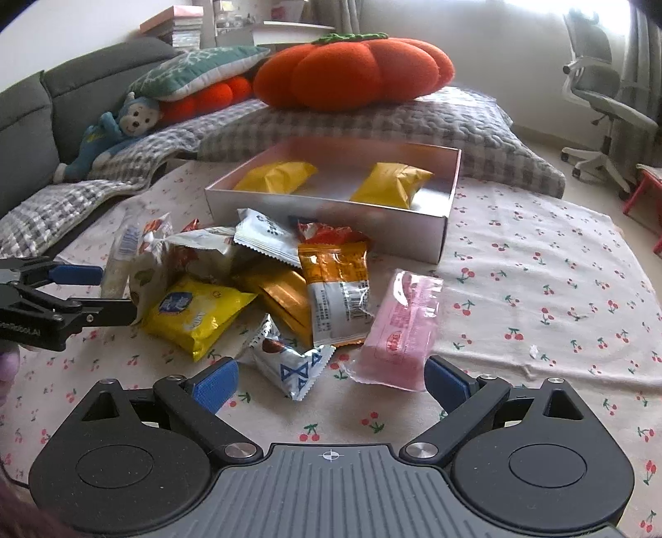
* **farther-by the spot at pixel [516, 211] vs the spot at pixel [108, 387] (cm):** 24.2
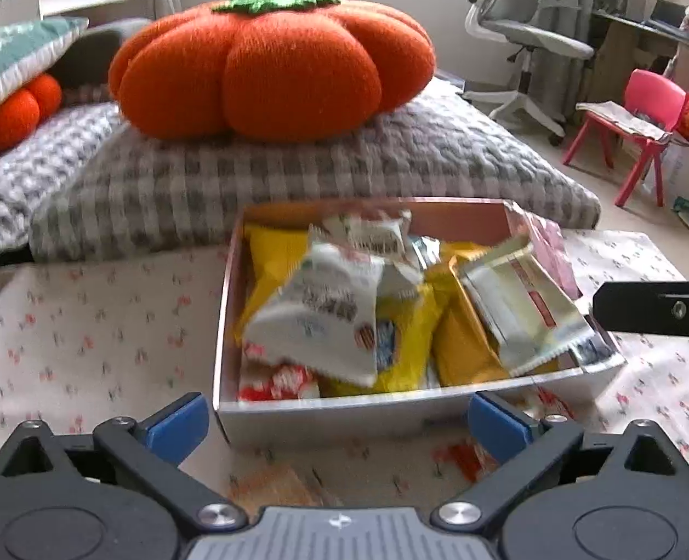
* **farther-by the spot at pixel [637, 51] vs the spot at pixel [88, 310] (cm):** 123.0
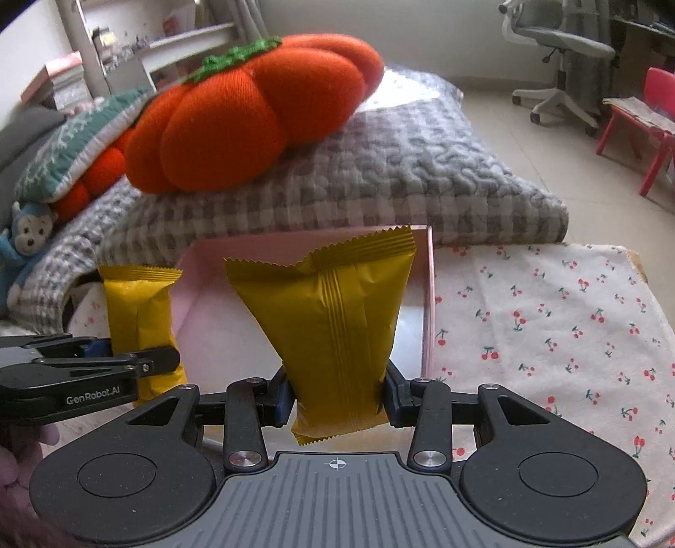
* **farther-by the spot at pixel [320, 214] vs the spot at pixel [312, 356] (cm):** 20.1
